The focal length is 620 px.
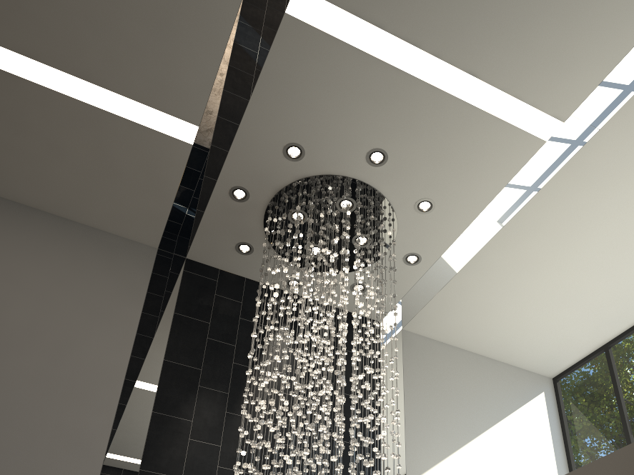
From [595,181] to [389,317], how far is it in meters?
2.61

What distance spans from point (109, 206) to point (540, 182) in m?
4.00

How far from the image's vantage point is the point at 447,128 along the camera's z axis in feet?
17.5

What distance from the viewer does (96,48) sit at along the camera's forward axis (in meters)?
5.04

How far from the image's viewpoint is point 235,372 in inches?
234

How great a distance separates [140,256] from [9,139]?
4.94ft

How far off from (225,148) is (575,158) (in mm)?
2979

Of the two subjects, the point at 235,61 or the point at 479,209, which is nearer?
the point at 235,61

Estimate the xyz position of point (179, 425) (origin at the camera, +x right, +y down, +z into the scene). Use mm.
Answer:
(-1238, 1663, 5334)

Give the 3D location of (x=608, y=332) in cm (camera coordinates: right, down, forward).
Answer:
(343, 110, 714)

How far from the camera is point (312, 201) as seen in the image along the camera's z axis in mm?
5578

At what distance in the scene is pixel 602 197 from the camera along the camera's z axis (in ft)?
18.9

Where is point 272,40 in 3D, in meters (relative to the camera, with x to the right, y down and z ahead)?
(-0.32, -1.39, 4.91)

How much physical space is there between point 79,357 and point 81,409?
1.67 feet

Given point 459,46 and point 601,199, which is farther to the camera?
point 601,199

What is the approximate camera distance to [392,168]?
18.6ft

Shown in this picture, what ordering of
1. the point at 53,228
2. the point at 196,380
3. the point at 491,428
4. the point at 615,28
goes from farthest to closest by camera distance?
the point at 491,428
the point at 53,228
the point at 196,380
the point at 615,28

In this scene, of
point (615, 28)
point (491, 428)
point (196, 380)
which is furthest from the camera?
point (491, 428)

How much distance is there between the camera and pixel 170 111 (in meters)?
5.38

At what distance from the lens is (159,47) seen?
5.00 m

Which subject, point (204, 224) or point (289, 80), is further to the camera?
point (204, 224)

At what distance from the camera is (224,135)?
5513 mm

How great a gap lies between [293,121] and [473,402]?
12.7ft
